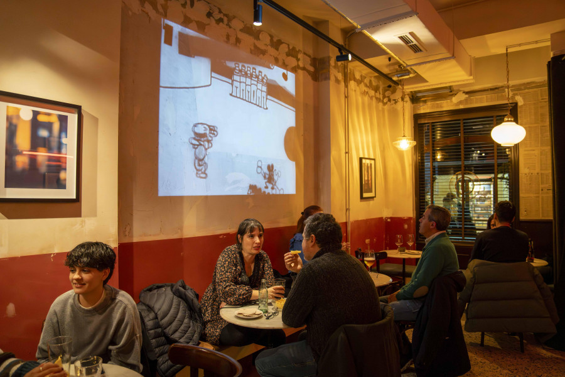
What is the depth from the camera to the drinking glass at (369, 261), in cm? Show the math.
Edge pixels: (368, 249), (369, 270)
Real size parallel to the image plane ≈ 20.6 cm
Size in pixels = sqrt((369 - 368)^2 + (270 - 249)^2) = 21 px
Focal length ≈ 380 px
Distance from the camera = focal length * real size / size in pixels = 380 * 20.6 / 21 = 372.8 cm
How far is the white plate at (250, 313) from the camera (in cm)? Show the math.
Edge pixels: (235, 313), (263, 313)
Real size parallel to the image plane ≈ 17.9 cm
Size in pixels = 263 - 235 = 28 px
Distance from the camera = focal length * real size / size in pixels = 380 * 17.9 / 28 = 242.9 cm
